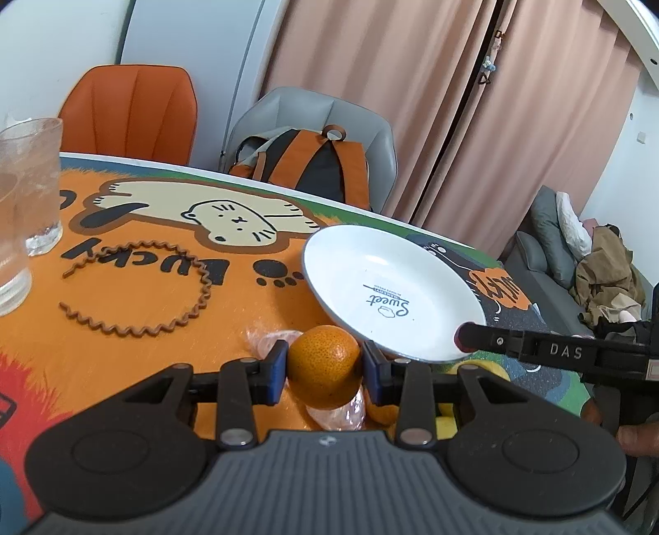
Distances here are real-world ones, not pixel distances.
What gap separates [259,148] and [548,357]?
0.75 m

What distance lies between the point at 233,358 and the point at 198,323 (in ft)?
0.14

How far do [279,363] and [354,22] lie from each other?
1566 millimetres

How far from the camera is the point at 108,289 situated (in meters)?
0.22

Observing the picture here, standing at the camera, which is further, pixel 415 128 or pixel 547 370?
pixel 415 128

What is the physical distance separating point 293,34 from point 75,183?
1.27m

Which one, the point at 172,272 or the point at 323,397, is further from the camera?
the point at 172,272

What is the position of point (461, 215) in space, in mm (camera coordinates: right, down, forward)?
(826, -355, 1715)

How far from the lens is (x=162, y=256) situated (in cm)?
27.4

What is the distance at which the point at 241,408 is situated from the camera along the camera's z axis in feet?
0.23

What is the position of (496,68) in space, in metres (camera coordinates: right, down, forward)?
(0.903, -1.086, 1.165)

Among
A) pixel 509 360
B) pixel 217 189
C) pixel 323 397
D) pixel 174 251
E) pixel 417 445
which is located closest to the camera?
pixel 417 445

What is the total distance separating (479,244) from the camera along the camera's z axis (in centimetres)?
187.4

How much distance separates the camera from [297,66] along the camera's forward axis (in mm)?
1207

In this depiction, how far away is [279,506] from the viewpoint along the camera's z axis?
0.04 m

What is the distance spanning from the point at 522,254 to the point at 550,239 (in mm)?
235

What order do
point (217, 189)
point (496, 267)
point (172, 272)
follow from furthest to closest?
point (496, 267) > point (217, 189) > point (172, 272)

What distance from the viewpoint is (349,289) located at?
317 millimetres

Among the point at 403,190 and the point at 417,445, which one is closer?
the point at 417,445

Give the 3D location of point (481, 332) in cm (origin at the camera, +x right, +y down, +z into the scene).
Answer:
(10.2, 3.9, 18.0)

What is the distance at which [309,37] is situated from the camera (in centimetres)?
112.3

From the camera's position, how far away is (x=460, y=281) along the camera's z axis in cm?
34.7

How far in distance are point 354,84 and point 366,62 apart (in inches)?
5.22
